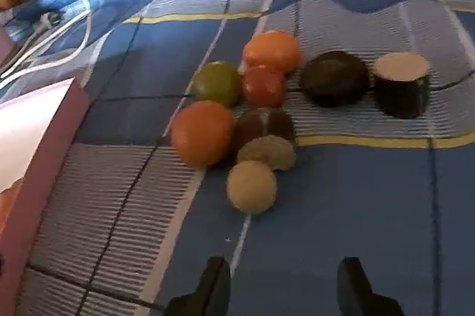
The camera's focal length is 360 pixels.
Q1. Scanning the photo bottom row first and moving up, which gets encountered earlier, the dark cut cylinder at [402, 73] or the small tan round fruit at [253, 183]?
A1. the small tan round fruit

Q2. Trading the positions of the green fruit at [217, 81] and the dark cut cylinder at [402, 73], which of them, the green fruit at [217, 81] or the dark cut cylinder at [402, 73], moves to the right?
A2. the green fruit

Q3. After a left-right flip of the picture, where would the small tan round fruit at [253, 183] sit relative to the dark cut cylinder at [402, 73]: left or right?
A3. right

